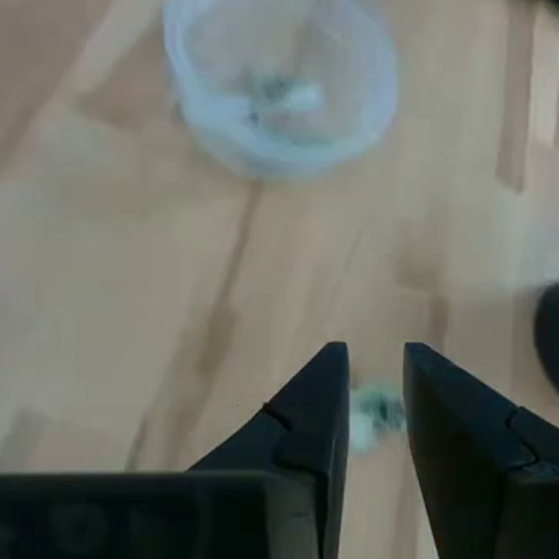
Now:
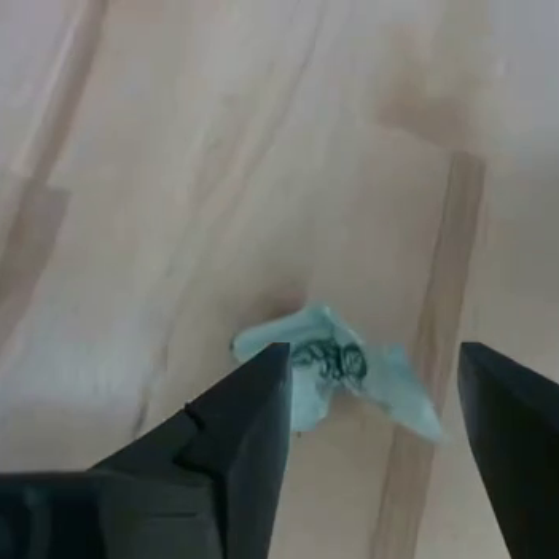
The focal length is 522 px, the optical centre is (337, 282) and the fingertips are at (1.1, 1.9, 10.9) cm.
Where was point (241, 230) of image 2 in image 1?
[327, 335]
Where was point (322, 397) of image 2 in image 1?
[376, 432]
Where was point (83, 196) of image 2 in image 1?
[247, 315]
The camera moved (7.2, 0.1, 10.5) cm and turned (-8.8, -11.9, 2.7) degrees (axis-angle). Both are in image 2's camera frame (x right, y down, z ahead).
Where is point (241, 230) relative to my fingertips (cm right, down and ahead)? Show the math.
Match in image 1: (327, 335)
Lens distortion: small
With the camera's turn undone = (327, 335) rotated by (8.8, 11.9, -2.7) degrees = (437, 252)
Disparity in x = 437 − 241 = 196 px
Pixels from centre = 437 − 337 = 100 px
Depth = (focal length × move right − pixels from centre × move ahead) / disparity = (522 × 7.2 − 100 × 10.5) / 196 = (3758.4 − 1050) / 196 = 2708.4 / 196 = 13.8 cm
Right of the camera = (x − centre x) × depth / focal length = (241 − 337) × 13.8 / 522 = -2.5 cm
Down from the camera = (y − centre y) × depth / focal length = (230 − 282) × 13.8 / 522 = -1.4 cm
From the fingertips = (right, down, depth) − fingertips = (-2.5, -1.4, 13.8) − (1.1, 1.9, 10.9) = (-3.6, -3.3, 2.9) cm
Between the fingers? no
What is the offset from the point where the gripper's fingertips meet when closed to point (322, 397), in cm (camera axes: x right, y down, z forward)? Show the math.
Match in image 1: (376, 432)
Lens distortion: small
With the camera's turn undone = (376, 432) rotated by (8.8, 11.9, -2.7) degrees = (491, 348)
Disparity in x = 491 − 322 = 169 px
Pixels from centre = 491 − 337 = 154 px
Depth = (focal length × move right − pixels from centre × move ahead) / disparity = (522 × 7.2 − 154 × 10.5) / 169 = (3758.4 − 1617) / 169 = 2141.4 / 169 = 12.7 cm
Right of the camera = (x − centre x) × depth / focal length = (322 − 337) × 12.7 / 522 = -0.4 cm
Down from the camera = (y − centre y) × depth / focal length = (397 − 282) × 12.7 / 522 = 2.8 cm
From the fingertips = (right, down, depth) − fingertips = (-0.4, 2.8, 12.7) − (1.1, 1.9, 10.9) = (-1.5, 0.9, 1.8) cm
Between the fingers? maybe
